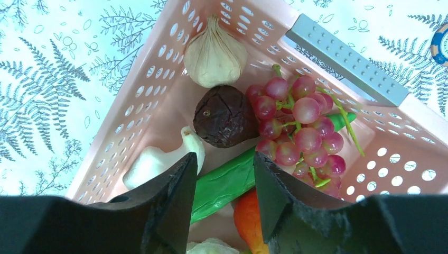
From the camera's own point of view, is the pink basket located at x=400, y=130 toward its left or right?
Right.
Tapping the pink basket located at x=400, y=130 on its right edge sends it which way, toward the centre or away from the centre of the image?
Toward the centre.
